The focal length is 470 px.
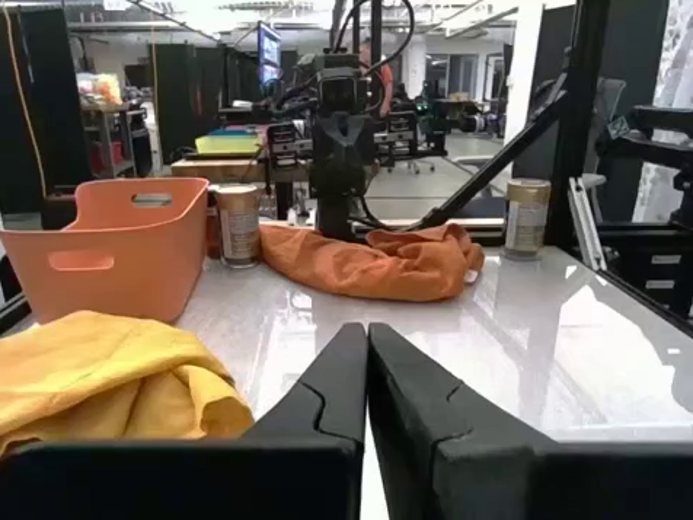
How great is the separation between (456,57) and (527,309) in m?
4.406

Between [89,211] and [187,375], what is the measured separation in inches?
16.46

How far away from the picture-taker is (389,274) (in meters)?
0.559

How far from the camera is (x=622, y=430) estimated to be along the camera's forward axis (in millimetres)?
360

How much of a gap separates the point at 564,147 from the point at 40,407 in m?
0.737

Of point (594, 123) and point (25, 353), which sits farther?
point (594, 123)

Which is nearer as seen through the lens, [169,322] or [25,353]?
[25,353]

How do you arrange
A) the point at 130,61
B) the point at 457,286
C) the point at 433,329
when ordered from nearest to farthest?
the point at 433,329
the point at 457,286
the point at 130,61

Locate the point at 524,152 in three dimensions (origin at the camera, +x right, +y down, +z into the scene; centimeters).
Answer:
(28.5, -17.2, 76.8)

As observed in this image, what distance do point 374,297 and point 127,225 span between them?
390 millimetres

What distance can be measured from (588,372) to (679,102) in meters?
3.003

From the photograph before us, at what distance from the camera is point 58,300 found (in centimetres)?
45.7

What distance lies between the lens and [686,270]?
79.6cm

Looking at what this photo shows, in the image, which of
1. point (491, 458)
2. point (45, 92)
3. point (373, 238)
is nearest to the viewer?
point (491, 458)

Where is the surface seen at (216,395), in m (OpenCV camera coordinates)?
(-0.092, 0.095, 0.327)

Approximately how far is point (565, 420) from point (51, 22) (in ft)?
13.563

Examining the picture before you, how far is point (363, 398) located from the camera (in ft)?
0.228

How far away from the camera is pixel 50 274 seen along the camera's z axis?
0.443m

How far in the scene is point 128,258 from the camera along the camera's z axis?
0.450 metres

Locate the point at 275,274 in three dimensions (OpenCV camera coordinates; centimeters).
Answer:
(-9.9, 2.0, 65.9)

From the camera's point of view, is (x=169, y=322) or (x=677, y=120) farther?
(x=677, y=120)

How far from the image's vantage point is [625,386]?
412 millimetres

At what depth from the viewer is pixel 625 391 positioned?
0.405 m
